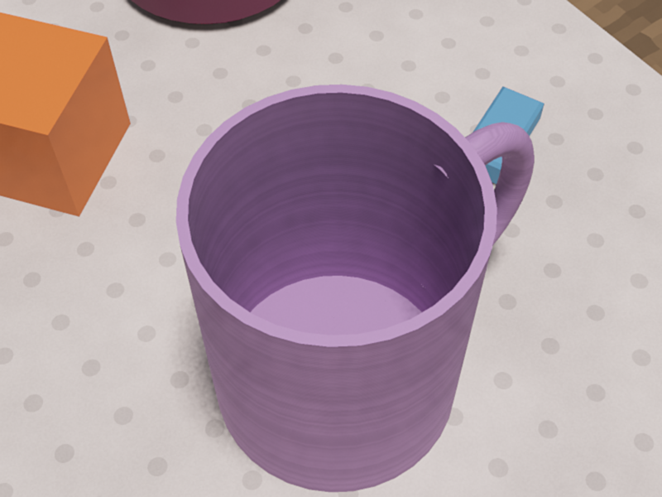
The spot at pixel column 493, row 169 closer than the spot at pixel column 399, row 191? True or false?
Answer: false
The mug at pixel column 342, row 258 closer than the spot at pixel column 242, row 200? True or false?
Answer: false
the depth at the spot at pixel column 570, row 414? Answer in millimeters. Roughly is fine. Just the number.
Answer: 321
Give the depth of the spot at pixel column 242, row 303 relative to the camera. Answer in millimeters. Roughly is fine. Just the number.
Answer: 329
